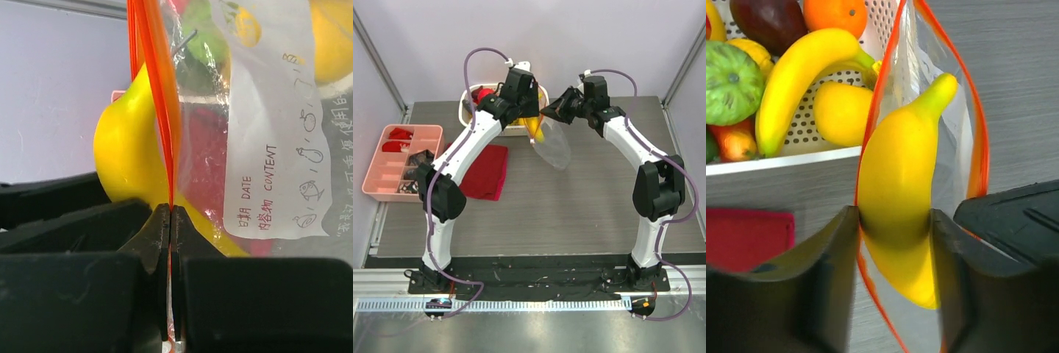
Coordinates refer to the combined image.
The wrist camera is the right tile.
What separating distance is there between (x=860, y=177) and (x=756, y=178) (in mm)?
271

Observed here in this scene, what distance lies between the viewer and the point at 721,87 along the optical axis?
0.26 metres

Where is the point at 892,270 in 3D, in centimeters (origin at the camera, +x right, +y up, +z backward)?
(0.5, -4.9, -14.9)

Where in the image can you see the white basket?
(775, 158)

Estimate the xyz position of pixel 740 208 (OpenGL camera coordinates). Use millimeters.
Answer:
(-175, -40, -366)

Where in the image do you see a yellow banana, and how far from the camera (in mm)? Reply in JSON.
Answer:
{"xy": [896, 169], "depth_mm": 131}

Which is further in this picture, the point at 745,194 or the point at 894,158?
the point at 745,194

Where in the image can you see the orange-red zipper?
[981,151]

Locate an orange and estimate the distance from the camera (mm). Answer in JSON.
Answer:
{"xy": [834, 13], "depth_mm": 329}

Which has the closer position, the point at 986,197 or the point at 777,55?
the point at 986,197

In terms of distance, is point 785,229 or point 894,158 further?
point 785,229

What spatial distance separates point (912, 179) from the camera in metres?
0.13

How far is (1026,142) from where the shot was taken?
424mm

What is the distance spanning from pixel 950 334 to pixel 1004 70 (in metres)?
0.43

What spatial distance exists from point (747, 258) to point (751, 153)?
0.12 metres

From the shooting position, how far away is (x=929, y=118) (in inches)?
5.40

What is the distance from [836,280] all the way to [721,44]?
0.26m

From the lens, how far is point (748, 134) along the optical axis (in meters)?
0.30

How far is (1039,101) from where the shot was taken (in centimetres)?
43.3

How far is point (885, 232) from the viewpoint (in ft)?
0.46

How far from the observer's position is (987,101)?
0.42 meters
